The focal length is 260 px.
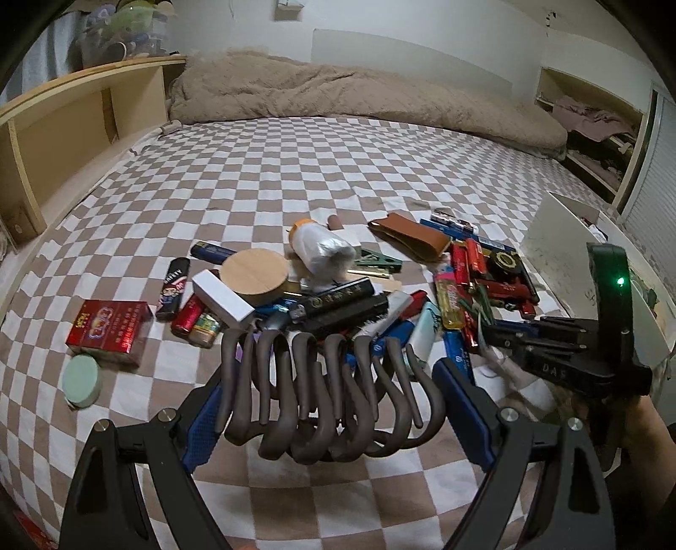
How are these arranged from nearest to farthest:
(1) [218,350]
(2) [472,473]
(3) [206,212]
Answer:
(2) [472,473], (1) [218,350], (3) [206,212]

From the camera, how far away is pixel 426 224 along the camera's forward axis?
1.154 feet

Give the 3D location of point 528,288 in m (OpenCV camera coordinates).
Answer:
(0.253, -0.003, 0.273)

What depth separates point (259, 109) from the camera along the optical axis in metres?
0.731

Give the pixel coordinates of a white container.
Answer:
(562,250)

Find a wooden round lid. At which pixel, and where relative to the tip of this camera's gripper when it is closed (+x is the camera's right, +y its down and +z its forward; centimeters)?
(253,275), offset (-7.6, -4.9, 10.1)

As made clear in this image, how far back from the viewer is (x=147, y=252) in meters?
0.263

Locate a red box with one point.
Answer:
(110, 330)

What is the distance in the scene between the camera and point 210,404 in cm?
7.9

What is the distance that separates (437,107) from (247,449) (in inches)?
45.50

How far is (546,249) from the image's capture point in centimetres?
29.8

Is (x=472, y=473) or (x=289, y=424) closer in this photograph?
(x=289, y=424)

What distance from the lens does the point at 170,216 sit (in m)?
0.321

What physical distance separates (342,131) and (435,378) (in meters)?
0.767

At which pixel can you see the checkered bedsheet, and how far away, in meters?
(295, 177), 0.448 meters

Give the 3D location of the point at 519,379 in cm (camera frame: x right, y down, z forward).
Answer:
(17.9, 8.7, 19.6)

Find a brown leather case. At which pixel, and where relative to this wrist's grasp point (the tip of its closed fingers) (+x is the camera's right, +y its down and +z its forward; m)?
(409,237), offset (0.089, -0.099, 0.170)

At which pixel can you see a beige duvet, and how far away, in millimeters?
[338, 93], 770 millimeters

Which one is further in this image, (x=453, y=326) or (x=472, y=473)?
(x=453, y=326)

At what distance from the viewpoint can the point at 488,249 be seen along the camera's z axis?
1.079ft

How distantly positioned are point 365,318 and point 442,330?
84 mm

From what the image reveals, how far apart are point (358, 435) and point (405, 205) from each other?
37.4cm

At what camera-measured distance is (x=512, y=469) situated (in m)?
0.044
